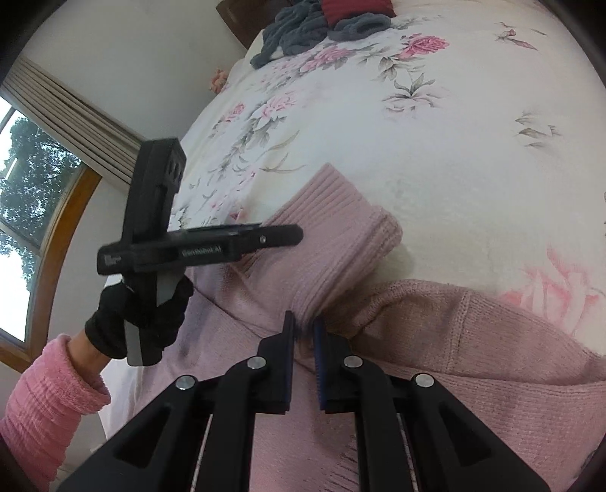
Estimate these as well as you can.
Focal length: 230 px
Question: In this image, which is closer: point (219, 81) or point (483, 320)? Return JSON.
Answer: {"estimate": "point (483, 320)"}

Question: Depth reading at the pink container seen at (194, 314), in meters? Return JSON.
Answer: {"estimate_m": null}

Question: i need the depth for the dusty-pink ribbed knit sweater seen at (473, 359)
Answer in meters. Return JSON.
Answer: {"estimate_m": 0.089}

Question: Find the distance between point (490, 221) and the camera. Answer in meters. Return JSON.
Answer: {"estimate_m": 0.112}

